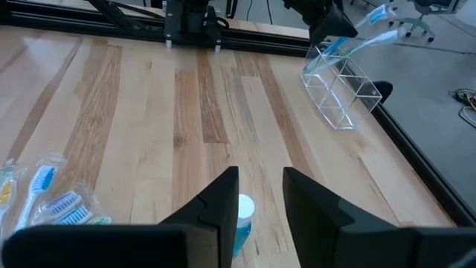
[INFO] the small bottle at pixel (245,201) distance along gripper axis: 7.9 cm
[INFO] Wrist image vertical direction from the gripper's centerline for the blue-bristled brush at pixel (42,182): down
[INFO] the blue-bristled brush at pixel (42,182) left-right relation to gripper: left
[INFO] L/R offset from the jaws to the small bottle: left: 0.4 cm
[INFO] the blue-bristled brush at pixel (42,182) offset from fingertips along pointing direction: 11.3 cm
